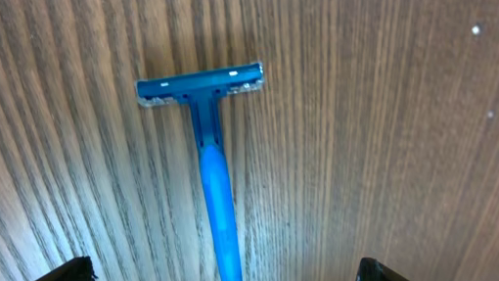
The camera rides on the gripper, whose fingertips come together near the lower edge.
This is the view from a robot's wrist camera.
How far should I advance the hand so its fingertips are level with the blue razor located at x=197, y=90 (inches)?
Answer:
1.2 inches
